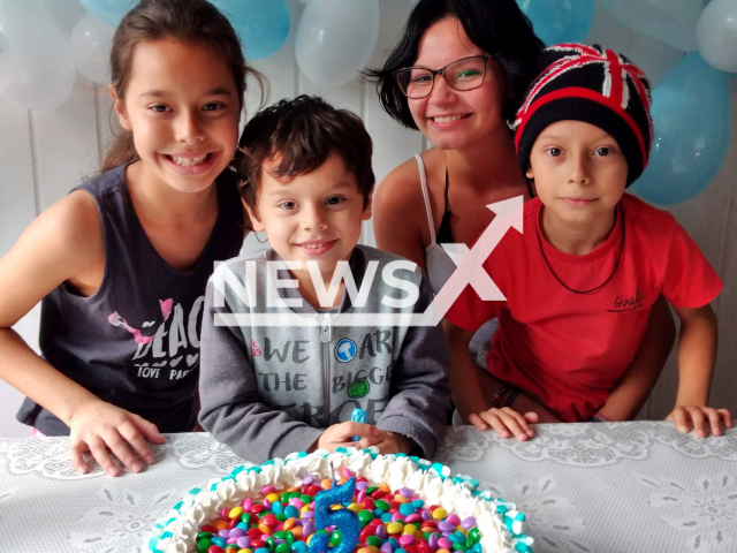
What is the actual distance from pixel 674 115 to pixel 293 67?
966 mm

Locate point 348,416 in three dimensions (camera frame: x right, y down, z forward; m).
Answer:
(-0.03, 0.23, 1.05)

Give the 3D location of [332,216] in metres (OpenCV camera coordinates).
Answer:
(-0.06, -0.09, 1.00)

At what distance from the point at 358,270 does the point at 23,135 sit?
113 centimetres

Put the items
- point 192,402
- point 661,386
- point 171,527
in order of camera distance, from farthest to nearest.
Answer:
point 661,386 > point 192,402 > point 171,527

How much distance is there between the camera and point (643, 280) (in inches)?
49.5

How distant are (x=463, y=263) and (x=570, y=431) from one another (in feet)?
1.53

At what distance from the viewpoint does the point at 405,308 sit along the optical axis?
3.43 ft

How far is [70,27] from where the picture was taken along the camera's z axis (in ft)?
5.12

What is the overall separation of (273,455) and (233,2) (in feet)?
3.24

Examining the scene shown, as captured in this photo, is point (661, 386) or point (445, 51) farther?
point (661, 386)

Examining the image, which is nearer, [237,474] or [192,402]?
[237,474]

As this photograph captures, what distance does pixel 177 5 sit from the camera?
1.10m

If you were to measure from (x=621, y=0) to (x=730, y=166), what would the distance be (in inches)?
25.9

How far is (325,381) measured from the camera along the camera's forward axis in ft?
3.38

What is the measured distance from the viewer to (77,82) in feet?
5.40

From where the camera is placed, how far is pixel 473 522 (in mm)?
679

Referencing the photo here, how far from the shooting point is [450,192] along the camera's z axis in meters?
1.55

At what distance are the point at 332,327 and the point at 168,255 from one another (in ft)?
1.42

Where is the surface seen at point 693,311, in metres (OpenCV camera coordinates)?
(0.65, 0.07, 1.27)

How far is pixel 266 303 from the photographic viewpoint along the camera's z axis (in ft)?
3.34

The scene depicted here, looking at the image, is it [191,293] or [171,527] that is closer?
[171,527]

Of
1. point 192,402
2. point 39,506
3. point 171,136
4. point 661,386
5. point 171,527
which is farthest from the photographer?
point 661,386
